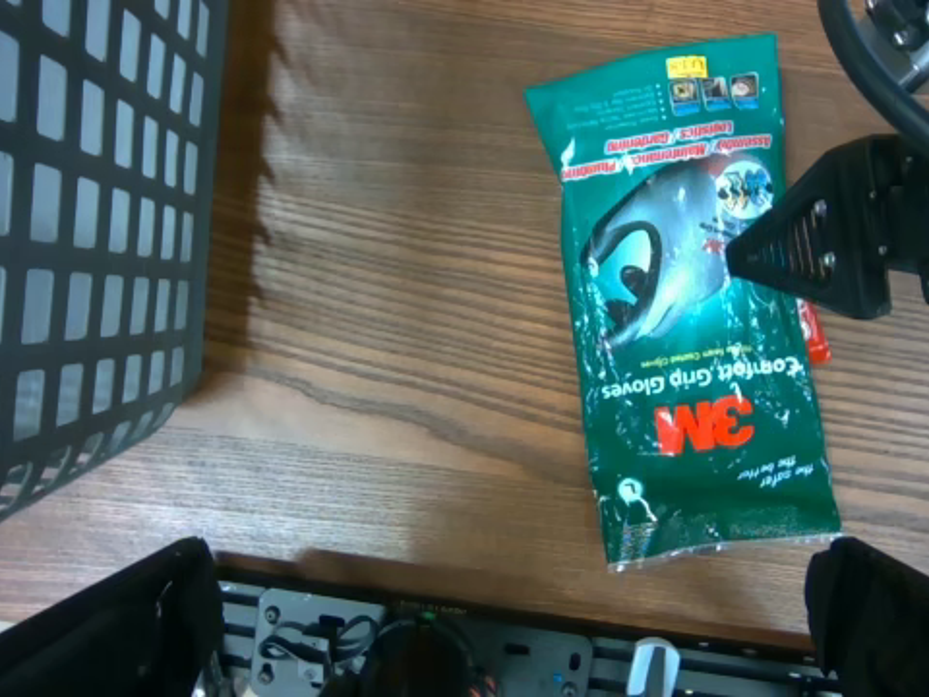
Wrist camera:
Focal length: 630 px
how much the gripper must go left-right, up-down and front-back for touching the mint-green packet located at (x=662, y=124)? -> 75 mm right, 32 mm up and 288 mm forward to reach the mint-green packet.
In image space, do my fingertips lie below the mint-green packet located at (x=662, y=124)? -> Yes.
